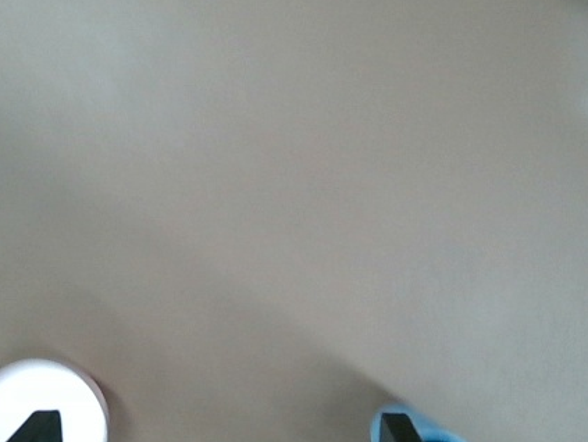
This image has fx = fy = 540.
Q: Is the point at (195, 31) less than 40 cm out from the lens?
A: No.
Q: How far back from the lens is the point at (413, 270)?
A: The depth is 51 cm.
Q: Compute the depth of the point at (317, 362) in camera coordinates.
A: Looks like 51 cm.
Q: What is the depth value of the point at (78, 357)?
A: Estimated at 50 cm.
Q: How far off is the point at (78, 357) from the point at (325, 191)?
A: Estimated: 29 cm.
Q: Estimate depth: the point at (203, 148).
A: Roughly 51 cm.
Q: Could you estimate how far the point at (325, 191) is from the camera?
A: Close to 51 cm.
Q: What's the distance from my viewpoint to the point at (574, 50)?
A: It's roughly 52 cm from the lens.
